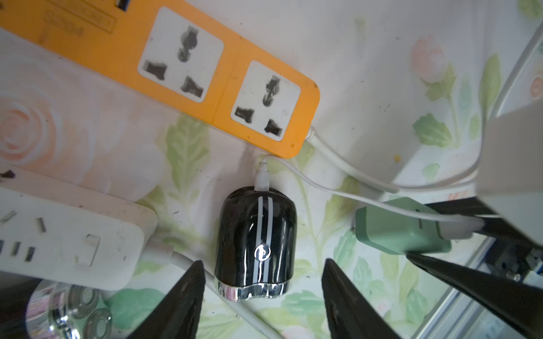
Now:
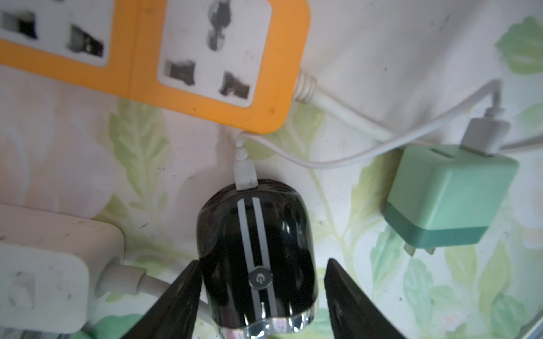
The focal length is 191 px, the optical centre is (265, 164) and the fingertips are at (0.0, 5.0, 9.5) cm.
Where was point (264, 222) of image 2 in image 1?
[273, 214]
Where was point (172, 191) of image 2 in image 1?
[203, 188]
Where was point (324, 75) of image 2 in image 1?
[318, 126]
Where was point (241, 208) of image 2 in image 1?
[260, 202]
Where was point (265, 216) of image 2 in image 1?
[274, 211]
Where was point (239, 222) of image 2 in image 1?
[258, 211]
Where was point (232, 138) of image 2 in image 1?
[252, 155]
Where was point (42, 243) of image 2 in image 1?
[111, 214]
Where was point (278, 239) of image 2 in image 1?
[279, 227]
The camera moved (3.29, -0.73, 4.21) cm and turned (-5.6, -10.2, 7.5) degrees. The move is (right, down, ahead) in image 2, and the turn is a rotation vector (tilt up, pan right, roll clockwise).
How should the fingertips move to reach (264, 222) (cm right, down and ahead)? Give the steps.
Match in image 1: (273, 214)
Lens distortion: small
Without the rotation = (273, 214) rotated by (5.6, 10.2, -7.5) degrees = (312, 192)
Shift in x = 312 - 264 = 48 px
Pixels from centre = 312 - 265 = 47 px
Depth = (focal length * move right - pixels from centre * move ahead) / shift = (191 * 3.29 - 47 * 4.21) / 48 = (628.39 - 197.87) / 48 = 430.52 / 48 = 9.0 cm
Right of the camera = (x - centre x) * depth / focal length = (264 - 265) * 9.0 / 191 = 0.0 cm
Down from the camera = (y - centre y) * depth / focal length = (222 - 164) * 9.0 / 191 = 2.7 cm
From the fingertips = (right, down, depth) - fingertips = (0.0, 2.7, 9.0) - (0.0, 5.0, 9.5) = (0.0, -2.3, -0.5) cm
Between the fingers? no
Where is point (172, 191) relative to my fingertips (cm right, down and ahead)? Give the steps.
Match in image 1: (203, 188)
Lens distortion: small
Without the rotation = (203, 188) rotated by (5.6, 10.2, -7.5) degrees = (241, 174)
Shift in x = 241 - 172 = 69 px
Pixels from centre = 241 - 265 = -24 px
Depth = (focal length * move right - pixels from centre * move ahead) / shift = (191 * 3.29 - (-24) * 4.21) / 69 = (628.39 - (-101.04)) / 69 = 729.43 / 69 = 10.6 cm
Right of the camera = (x - centre x) * depth / focal length = (172 - 265) * 10.6 / 191 = -5.2 cm
Down from the camera = (y - centre y) * depth / focal length = (191 - 164) * 10.6 / 191 = 1.5 cm
From the fingertips = (right, down, depth) - fingertips = (-5.2, 1.5, 10.6) - (0.0, 5.0, 9.5) = (-5.2, -3.5, 1.1) cm
Between the fingers? no
